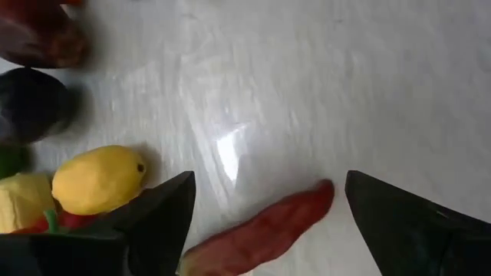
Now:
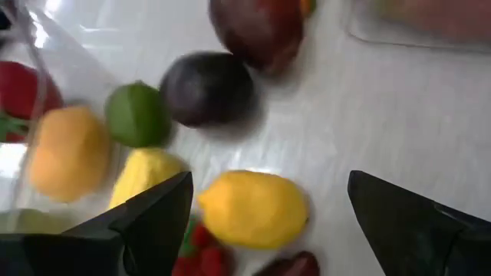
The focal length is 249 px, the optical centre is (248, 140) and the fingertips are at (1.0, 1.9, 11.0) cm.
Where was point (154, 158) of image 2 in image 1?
[8, 183]
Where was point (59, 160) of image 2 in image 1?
out of view
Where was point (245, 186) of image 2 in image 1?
[74, 168]
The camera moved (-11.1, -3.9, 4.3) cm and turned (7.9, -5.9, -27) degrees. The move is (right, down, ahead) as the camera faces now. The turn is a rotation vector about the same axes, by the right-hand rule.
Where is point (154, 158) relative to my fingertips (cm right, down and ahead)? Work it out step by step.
In image 1: (8, 183)
Lens distortion: small
Without the rotation = (8, 183) rotated by (-7.9, 5.9, 27) degrees = (51, 113)
Shift in x = 51 - 154 = -103 px
Pixels from centre = 51 - 248 = -197 px
Depth = (focal length * move right - pixels from centre * move ahead) / shift = (249 * (-11.1) - (-197) * 4.3) / (-103) = (-2763.9 - (-847.1)) / (-103) = -1916.8 / (-103) = 18.6 cm
Right of the camera = (x - centre x) * depth / focal length = (154 - 248) * 18.6 / 249 = -7.0 cm
Down from the camera = (y - centre y) * depth / focal length = (158 - 140) * 18.6 / 249 = 1.3 cm
Offset = (right, down, depth) - fingertips = (-7.0, 1.3, 18.6) - (1.0, 1.9, 11.0) = (-8.0, -0.6, 7.6) cm
Between the fingers? no
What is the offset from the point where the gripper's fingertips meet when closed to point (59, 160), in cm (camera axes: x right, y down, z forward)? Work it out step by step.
In image 1: out of view, so can't triangulate
Depth ~ 18.1 cm
Right of the camera ~ -13.9 cm
Down from the camera ~ 1.5 cm
Offset = (right, down, depth) - fingertips = (-13.9, 1.5, 18.1) - (1.0, 1.9, 11.0) = (-14.9, -0.4, 7.1) cm
Between the fingers? no
